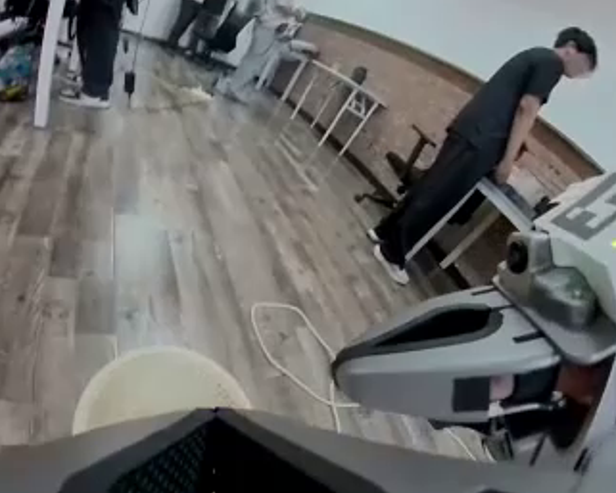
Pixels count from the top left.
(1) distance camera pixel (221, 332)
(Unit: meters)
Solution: 0.79 metres
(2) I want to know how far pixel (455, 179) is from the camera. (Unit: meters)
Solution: 1.74 metres
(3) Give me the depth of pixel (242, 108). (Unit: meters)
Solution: 2.85 metres
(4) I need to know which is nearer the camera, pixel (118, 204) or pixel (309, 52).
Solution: Pixel (118, 204)
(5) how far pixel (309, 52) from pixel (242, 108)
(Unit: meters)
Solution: 2.08 metres
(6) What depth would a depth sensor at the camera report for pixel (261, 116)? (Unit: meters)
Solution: 2.98 metres
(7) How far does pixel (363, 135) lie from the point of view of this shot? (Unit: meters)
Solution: 3.43 metres
